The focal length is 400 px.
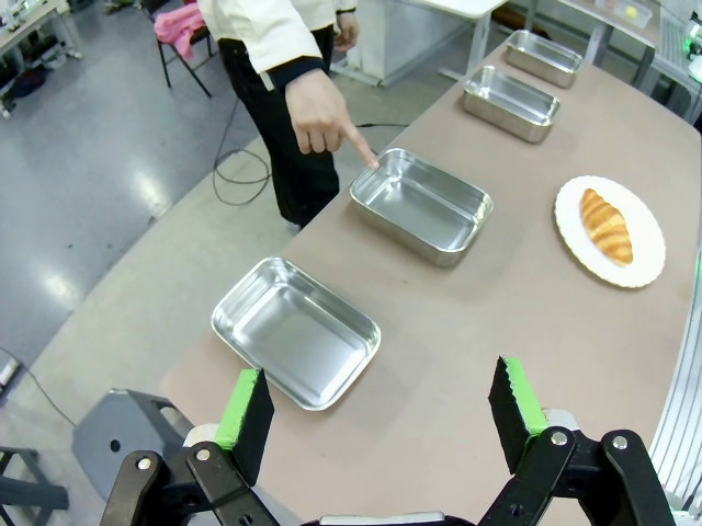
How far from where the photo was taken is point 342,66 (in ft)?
7.37

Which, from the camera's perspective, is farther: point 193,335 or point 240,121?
point 240,121

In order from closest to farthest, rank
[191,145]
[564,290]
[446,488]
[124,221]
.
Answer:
[446,488] → [564,290] → [124,221] → [191,145]

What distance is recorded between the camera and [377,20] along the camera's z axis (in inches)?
71.80

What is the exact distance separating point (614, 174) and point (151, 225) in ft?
6.09

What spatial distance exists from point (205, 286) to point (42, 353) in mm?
908

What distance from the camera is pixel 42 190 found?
6.384ft

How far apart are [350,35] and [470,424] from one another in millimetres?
948

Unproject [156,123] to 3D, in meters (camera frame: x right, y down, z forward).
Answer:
(-1.197, -0.897, 2.136)

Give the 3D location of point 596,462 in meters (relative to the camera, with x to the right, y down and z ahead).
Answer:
(0.065, 0.051, 0.082)

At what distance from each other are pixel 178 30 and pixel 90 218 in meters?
1.17

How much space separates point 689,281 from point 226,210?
5.717ft

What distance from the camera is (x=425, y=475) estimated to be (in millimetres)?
410

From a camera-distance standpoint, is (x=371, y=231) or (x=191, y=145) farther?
(x=191, y=145)

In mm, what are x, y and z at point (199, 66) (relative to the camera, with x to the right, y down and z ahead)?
(-1058, -1414, 2387)

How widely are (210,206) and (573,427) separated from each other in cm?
187.8

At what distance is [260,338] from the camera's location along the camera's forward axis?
0.50 metres

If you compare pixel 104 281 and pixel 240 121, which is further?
pixel 240 121

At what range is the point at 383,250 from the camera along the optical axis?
1.846 ft

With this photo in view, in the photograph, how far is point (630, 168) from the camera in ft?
2.12

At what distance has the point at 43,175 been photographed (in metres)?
2.01

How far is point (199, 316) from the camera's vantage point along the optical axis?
4.977 ft

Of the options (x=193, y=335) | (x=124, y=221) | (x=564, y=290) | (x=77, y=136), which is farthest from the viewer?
(x=77, y=136)
